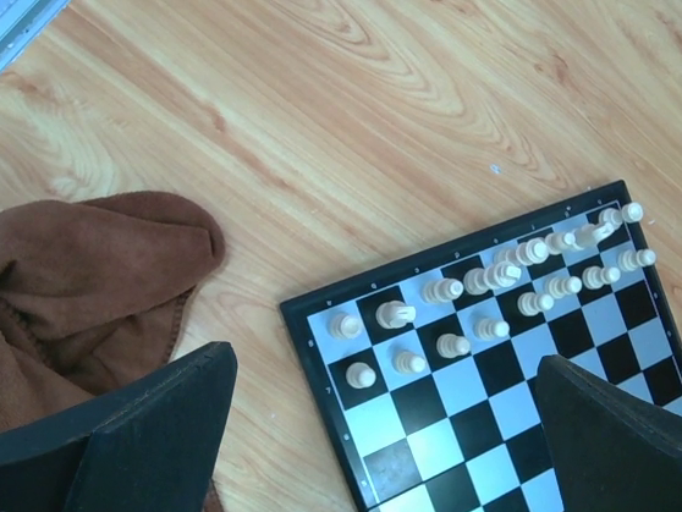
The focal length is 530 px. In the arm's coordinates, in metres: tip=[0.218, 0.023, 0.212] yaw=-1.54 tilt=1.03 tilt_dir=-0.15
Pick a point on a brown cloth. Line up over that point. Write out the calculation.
Brown cloth: at (21, 312)
Spot straight below the gripper: (302, 361)
Offset right in the picture: about -0.150 m
Offset up in the picture: about 0.023 m
Picture right, in the arm's axes = (cos(yaw), sin(yaw)) = (cos(-1.54), sin(-1.54)) = (0.031, -1.000)
Picture up, in the arm's axes = (-sin(yaw), cos(yaw)) = (1.000, 0.031)
Move = offset right * picture right + offset up * picture up = -0.150 * (0.031, -1.000) + 0.023 * (1.000, 0.031) = (0.018, 0.151) m
New position = tip + move = (0.218, 0.023) + (0.018, 0.151) = (0.236, 0.174) m
Length of the move = sqrt(0.018^2 + 0.151^2) = 0.152 m
Lined up before the move (within 0.02 m)? 0.152 >= 0.02, so no
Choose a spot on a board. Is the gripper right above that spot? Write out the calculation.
Board: at (435, 431)
Spot straight below the gripper: (302, 361)
Offset right in the picture: about 0.089 m
Offset up in the picture: about -0.045 m
Picture right, in the arm's axes = (cos(yaw), sin(yaw)) = (cos(-1.54), sin(-1.54)) = (0.031, -1.000)
Picture up, in the arm's axes = (-sin(yaw), cos(yaw)) = (1.000, 0.031)
Move = offset right * picture right + offset up * picture up = 0.089 * (0.031, -1.000) + (-0.045) * (1.000, 0.031) = (-0.042, -0.090) m
New position = tip + move = (0.218, 0.023) + (-0.042, -0.090) = (0.176, -0.067) m
Length of the move = sqrt((-0.042)^2 + (-0.090)^2) = 0.099 m
Lined up (within 0.02 m)? 0.099 >= 0.02, so no
